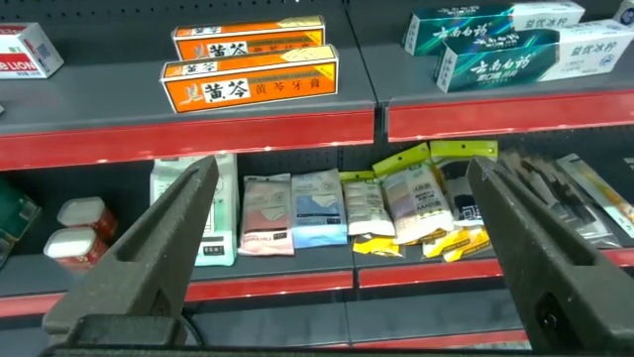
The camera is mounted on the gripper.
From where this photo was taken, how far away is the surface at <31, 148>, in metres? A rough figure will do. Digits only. 0.36
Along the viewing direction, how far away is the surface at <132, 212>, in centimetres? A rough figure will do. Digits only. 79
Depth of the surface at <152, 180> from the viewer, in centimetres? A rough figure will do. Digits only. 69
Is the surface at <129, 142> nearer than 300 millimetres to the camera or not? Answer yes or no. No.
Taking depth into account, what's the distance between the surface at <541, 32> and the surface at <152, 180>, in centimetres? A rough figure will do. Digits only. 71
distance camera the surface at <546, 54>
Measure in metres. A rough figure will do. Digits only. 0.37
